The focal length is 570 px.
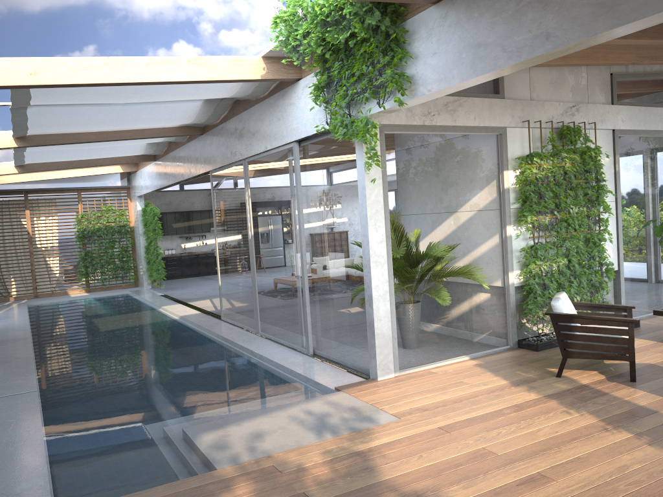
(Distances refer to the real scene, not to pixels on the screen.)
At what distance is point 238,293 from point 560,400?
586 centimetres

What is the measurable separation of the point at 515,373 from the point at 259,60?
176 inches

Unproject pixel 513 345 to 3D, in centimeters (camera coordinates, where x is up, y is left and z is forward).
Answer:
(-117, -218, 690)

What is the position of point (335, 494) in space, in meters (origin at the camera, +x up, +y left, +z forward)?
(-1.53, -0.02, 3.59)

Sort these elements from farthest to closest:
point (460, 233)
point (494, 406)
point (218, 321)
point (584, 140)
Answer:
point (218, 321)
point (584, 140)
point (460, 233)
point (494, 406)

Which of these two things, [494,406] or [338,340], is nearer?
[494,406]

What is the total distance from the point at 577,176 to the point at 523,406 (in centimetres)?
353

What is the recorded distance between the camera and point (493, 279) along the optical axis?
6791 millimetres

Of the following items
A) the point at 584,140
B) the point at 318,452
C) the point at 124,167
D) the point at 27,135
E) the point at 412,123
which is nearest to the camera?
the point at 318,452

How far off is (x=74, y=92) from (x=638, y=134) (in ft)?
24.1

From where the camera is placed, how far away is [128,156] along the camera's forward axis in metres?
14.0

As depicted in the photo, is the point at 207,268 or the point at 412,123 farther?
the point at 207,268

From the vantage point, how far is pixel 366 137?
534cm

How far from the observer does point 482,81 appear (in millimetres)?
4491

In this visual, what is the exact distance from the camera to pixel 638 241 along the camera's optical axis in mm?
8101

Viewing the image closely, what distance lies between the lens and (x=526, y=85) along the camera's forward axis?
6.97 metres

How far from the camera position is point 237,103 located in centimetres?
891

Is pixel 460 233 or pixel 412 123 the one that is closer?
pixel 412 123

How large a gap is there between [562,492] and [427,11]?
12.2ft

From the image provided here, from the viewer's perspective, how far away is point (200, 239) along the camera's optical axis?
20.5m

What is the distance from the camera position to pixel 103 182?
1727 cm

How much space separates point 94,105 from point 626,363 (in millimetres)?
7420

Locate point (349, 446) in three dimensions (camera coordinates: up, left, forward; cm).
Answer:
(-149, -14, 430)
